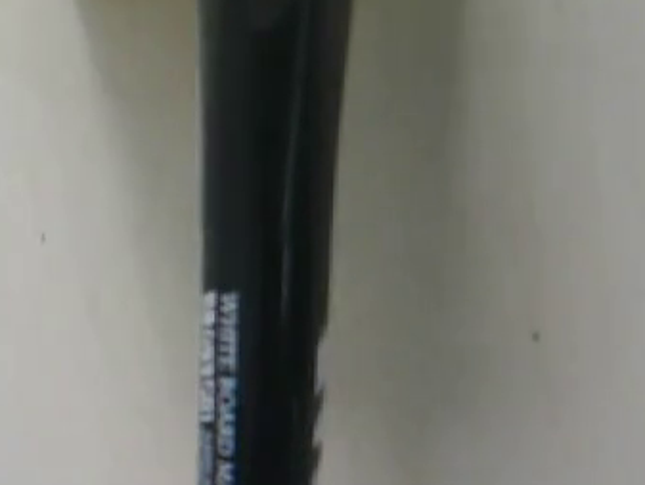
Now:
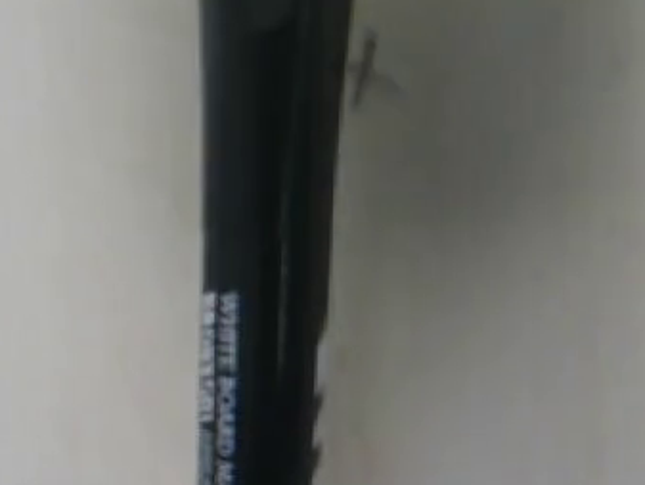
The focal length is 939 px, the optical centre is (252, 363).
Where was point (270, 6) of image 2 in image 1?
moved
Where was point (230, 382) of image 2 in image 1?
moved
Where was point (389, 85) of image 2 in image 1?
out of view
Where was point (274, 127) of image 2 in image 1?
moved
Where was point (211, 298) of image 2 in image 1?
moved
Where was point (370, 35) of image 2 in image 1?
out of view
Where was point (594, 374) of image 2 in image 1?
out of view
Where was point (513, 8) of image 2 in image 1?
out of view
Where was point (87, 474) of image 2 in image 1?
out of view
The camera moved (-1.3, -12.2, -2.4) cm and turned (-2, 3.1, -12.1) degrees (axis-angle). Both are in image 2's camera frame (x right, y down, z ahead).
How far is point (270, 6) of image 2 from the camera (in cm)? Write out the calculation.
In image 1: it moved, so can't triangulate
Estimated depth ≈ 8.7 cm
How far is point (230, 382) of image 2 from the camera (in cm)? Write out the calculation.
In image 1: it moved, so can't triangulate
Estimated depth ≈ 9.6 cm
